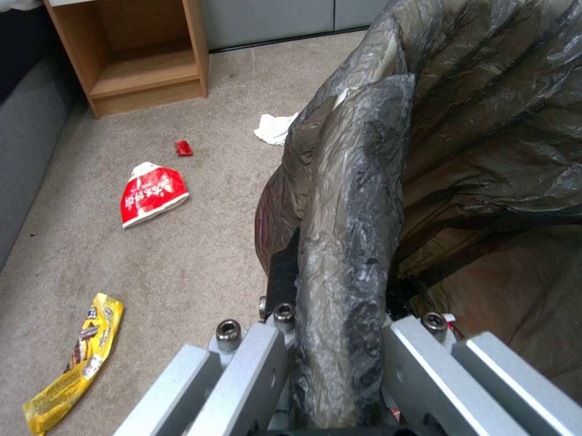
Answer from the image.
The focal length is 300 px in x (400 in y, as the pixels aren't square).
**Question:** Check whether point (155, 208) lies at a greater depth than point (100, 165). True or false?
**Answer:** False

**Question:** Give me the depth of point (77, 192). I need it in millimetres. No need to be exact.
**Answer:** 746mm

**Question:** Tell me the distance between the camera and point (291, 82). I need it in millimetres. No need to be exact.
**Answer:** 1044mm

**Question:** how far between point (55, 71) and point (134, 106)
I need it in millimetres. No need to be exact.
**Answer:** 218mm

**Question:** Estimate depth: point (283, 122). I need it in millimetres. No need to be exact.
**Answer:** 898mm

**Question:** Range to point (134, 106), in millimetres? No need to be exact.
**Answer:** 1003mm

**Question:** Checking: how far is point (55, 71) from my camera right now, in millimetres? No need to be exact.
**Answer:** 882mm

